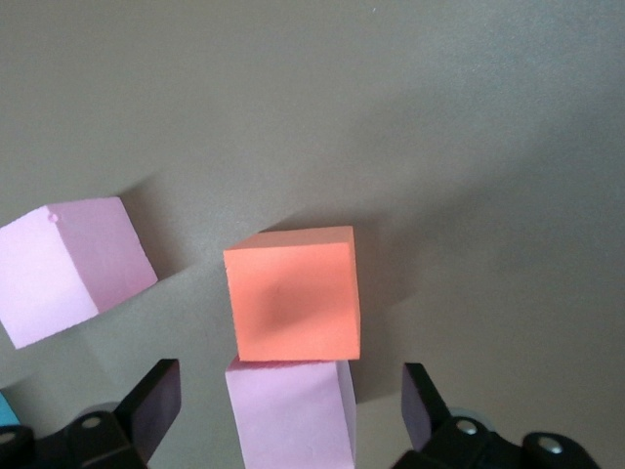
<question>If I flick the pink block located at (74, 261) sideways toward whichever left-or-right border of the image is closest, does it go left or right?</question>
<answer>Left</answer>
<question>If the image were rotated 90 degrees clockwise, would the orange block located at (291, 278) be above or below the pink block located at (74, 261)?</question>
<answer>Below</answer>
